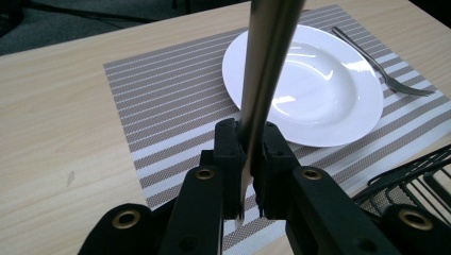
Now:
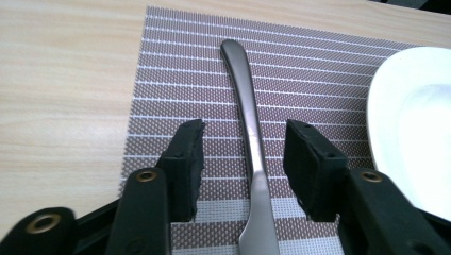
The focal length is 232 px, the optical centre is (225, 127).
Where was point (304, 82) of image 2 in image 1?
[201, 69]
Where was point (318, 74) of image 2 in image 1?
[208, 63]
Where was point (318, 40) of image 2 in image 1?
[204, 44]
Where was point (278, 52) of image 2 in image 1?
[182, 60]
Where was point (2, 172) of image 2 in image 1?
[77, 160]
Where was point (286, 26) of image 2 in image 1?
[183, 42]
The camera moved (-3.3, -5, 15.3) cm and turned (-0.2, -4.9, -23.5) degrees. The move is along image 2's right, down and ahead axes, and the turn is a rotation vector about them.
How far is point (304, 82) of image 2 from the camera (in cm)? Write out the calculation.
In image 1: (201, 69)
Lens distortion: small
With the camera's turn undone = (201, 69) rotated by (0.2, 4.9, 23.5) degrees = (246, 67)
Parallax in x = 246 - 304 = -58 px
Pixels from centre = 246 - 225 = 21 px
Depth = (focal length * move right - pixels from centre * move ahead) / parallax = (232 * (-3.3) - 21 * 15.3) / (-58) = (-765.6 - 321.3) / (-58) = -1086.9 / (-58) = 18.7 cm
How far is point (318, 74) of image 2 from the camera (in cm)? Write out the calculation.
In image 1: (208, 63)
Lens distortion: small
With the camera's turn undone = (208, 63) rotated by (0.2, 4.9, 23.5) degrees = (254, 65)
Parallax in x = 254 - 318 = -64 px
Pixels from centre = 254 - 225 = 29 px
Depth = (focal length * move right - pixels from centre * move ahead) / parallax = (232 * (-3.3) - 29 * 15.3) / (-64) = (-765.6 - 443.7) / (-64) = -1209.3 / (-64) = 18.9 cm
